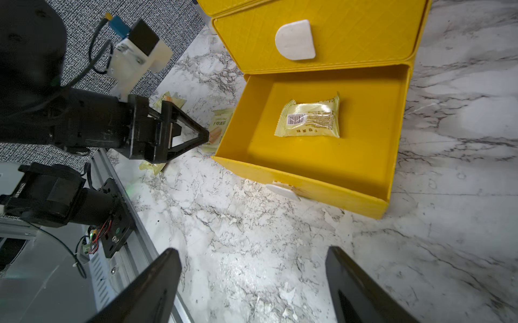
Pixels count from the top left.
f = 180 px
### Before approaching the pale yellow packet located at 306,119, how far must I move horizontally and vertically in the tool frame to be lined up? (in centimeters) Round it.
Shift 7 centimeters to the right and 2 centimeters up.

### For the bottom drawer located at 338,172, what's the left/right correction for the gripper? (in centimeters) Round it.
Should be 10 centimeters to the right.

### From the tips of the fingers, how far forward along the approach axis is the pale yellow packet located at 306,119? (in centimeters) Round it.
Estimated 17 centimeters.

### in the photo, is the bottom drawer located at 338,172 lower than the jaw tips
No.

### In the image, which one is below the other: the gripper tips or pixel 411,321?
In the image, pixel 411,321 is below the gripper tips.

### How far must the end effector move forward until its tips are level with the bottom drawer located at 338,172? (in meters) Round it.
0.12 meters ahead.

